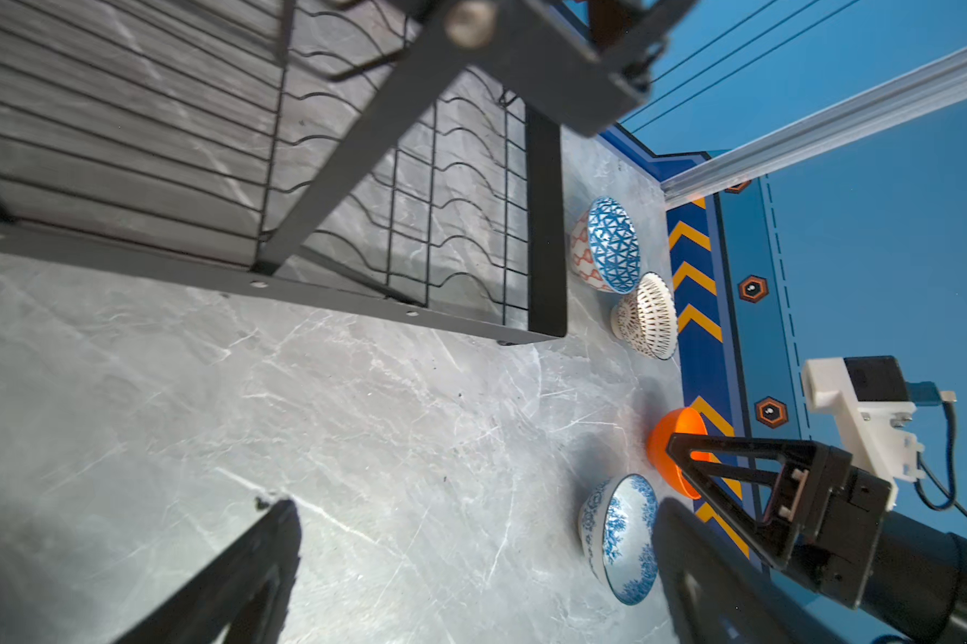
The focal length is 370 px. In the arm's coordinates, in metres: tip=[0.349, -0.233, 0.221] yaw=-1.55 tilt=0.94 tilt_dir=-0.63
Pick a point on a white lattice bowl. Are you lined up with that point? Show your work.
White lattice bowl: at (639, 330)
Where the gripper would land if lowered straight down: (281, 450)
Offset right in the picture ≈ 0.385 m
Offset up in the picture ≈ 0.110 m
Picture right, in the arm's axes = (cos(yaw), sin(yaw)) = (cos(-1.55), sin(-1.55)) = (0.021, -1.000)
Picture up, in the arm's axes = (-sin(yaw), cos(yaw)) = (1.000, 0.021)
Move = offset right · picture right + offset up · picture up = 0.385 · (0.021, -1.000) + 0.110 · (1.000, 0.021) = (0.118, -0.383) m
New position = tip + move = (0.349, -0.233) + (0.118, -0.383) = (0.467, -0.616) m
Distance to move = √(0.118² + (-0.383)²) = 0.401 m
Lined up (within 0.02 m)? 0.401 ≥ 0.02, so no
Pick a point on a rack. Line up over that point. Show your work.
Rack: at (164, 111)
Where the gripper would land if lowered straight down: (281, 450)
Offset right in the picture ≈ -0.090 m
Offset up in the picture ≈ 0.201 m
Picture right, in the arm's axes = (cos(yaw), sin(yaw)) = (cos(-1.55), sin(-1.55)) = (0.021, -1.000)
Picture up, in the arm's axes = (-sin(yaw), cos(yaw)) = (1.000, 0.021)
Move = offset right · picture right + offset up · picture up = -0.090 · (0.021, -1.000) + 0.201 · (1.000, 0.021) = (0.199, 0.094) m
New position = tip + move = (0.349, -0.233) + (0.199, 0.094) = (0.548, -0.139) m
Distance to move = √(0.199² + 0.094²) = 0.220 m
Lined up to begin with (within 0.02 m)? 0.220 ≥ 0.02, so no
